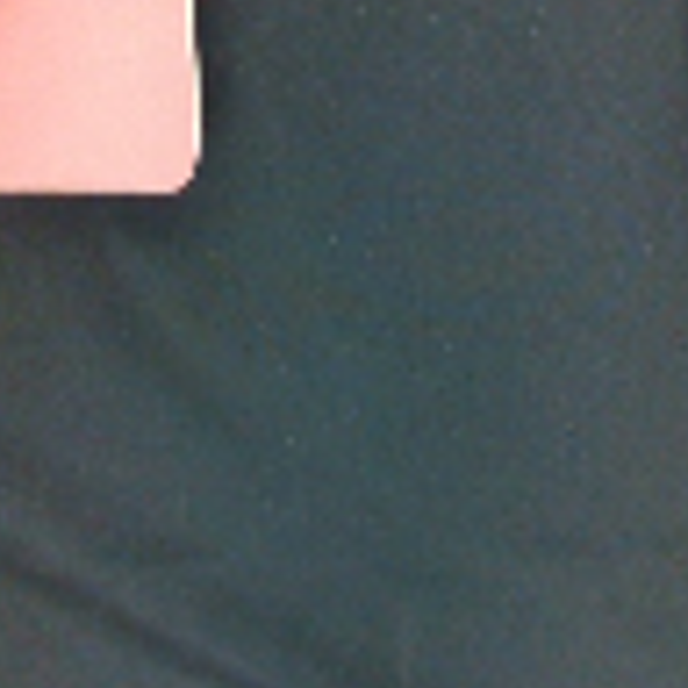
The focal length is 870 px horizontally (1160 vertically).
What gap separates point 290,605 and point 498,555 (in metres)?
0.08

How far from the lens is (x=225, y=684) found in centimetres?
35.6

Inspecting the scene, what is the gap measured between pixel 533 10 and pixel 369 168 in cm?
6.4

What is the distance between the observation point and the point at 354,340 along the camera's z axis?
0.31m

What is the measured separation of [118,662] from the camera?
0.35m

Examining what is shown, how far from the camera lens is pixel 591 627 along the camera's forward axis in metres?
0.35

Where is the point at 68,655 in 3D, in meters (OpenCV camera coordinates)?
(-0.111, 0.094, 0.350)

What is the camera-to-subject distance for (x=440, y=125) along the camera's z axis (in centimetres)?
29.3

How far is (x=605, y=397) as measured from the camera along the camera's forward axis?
324 mm

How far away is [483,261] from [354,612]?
0.391 ft

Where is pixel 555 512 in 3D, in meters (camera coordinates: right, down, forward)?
(0.082, 0.049, 0.337)

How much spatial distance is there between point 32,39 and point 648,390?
226 mm

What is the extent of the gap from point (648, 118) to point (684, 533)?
12.5cm

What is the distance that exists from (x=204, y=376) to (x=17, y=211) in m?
0.07

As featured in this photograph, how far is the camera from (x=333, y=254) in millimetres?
304

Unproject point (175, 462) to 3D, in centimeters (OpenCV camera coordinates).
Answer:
(-6.3, 3.3, 32.6)

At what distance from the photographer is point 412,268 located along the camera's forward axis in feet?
1.01

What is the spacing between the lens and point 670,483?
33.5 centimetres
